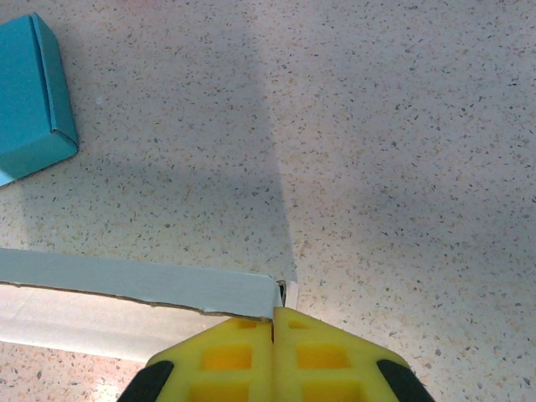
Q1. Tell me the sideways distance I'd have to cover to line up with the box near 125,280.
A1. left by 1.6 in

